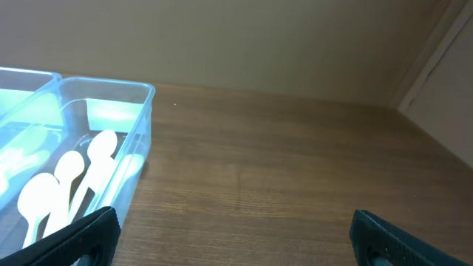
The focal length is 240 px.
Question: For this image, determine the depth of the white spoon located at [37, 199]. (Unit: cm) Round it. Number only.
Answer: 27

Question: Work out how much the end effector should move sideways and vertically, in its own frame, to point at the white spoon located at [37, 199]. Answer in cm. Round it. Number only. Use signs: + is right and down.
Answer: -23, 11

